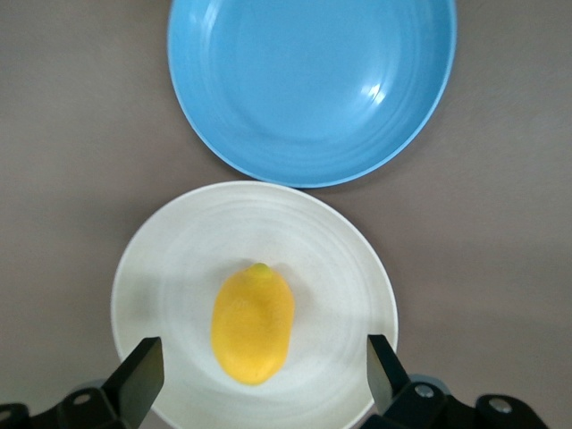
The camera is 276 millimetres above the tabletop.
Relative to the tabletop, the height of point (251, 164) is 21 millimetres.
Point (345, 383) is 20 millimetres above the tabletop.
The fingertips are 124 millimetres off the tabletop.
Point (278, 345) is 52 millimetres above the tabletop.
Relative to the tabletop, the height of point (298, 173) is 17 millimetres.
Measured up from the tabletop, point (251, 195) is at 23 millimetres.
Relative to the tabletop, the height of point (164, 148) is 0 millimetres.
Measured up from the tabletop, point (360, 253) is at 24 millimetres.
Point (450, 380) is 0 millimetres above the tabletop.
